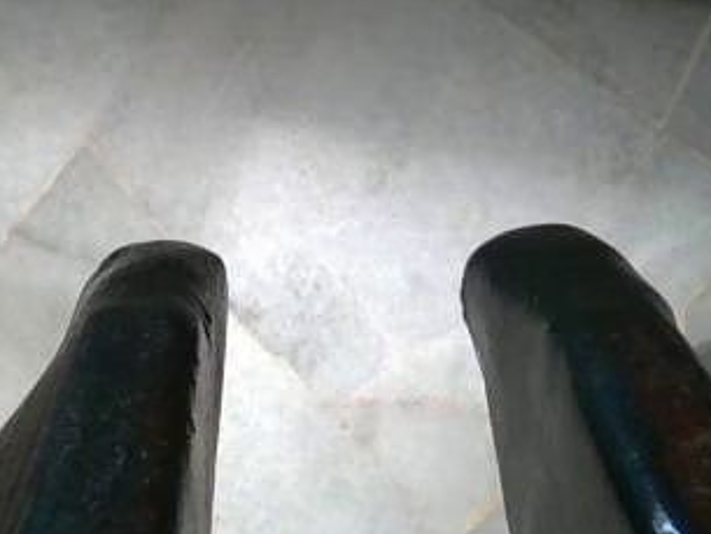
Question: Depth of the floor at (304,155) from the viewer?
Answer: 64.5 centimeters

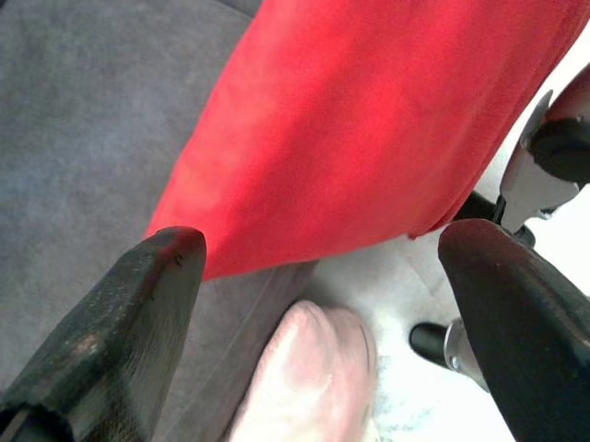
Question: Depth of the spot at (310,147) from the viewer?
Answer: 17.2 centimeters

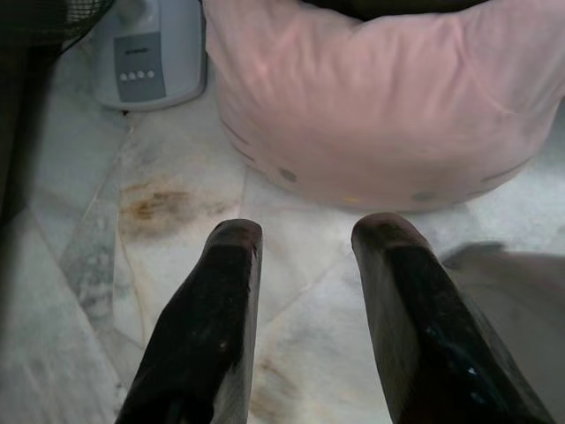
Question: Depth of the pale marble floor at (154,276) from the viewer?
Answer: 63.1 centimeters

